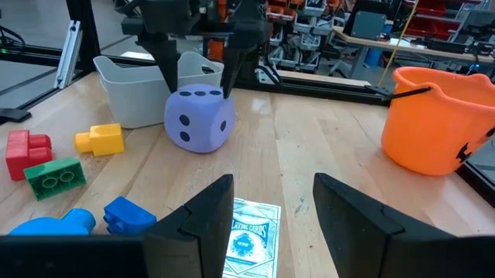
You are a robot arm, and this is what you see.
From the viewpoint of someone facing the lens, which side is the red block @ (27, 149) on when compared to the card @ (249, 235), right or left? right
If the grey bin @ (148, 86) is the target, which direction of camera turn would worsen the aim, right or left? right
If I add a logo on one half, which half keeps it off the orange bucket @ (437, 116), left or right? left
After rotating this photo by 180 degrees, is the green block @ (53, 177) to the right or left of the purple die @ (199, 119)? right
